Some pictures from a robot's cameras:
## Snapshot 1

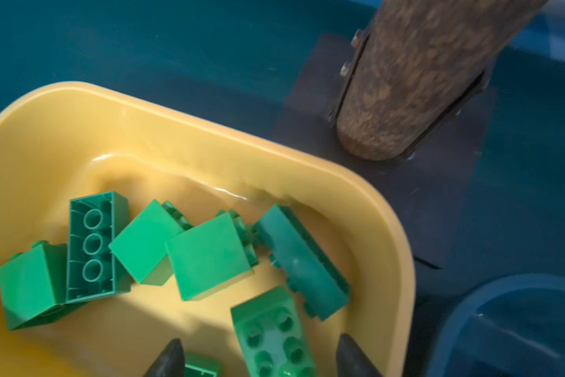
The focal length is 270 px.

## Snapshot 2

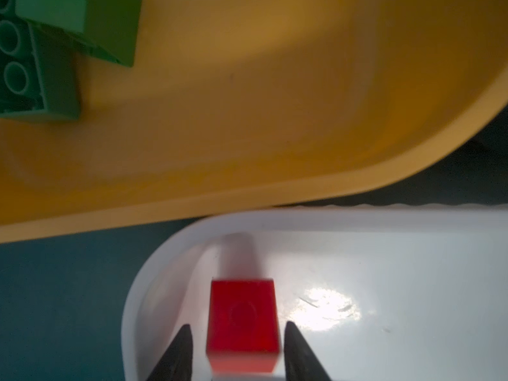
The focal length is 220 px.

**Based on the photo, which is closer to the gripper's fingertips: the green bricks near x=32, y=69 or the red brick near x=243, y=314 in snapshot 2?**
the red brick

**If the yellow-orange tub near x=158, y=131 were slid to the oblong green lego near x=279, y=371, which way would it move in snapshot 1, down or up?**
down

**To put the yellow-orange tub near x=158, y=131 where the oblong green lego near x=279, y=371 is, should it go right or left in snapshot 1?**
right

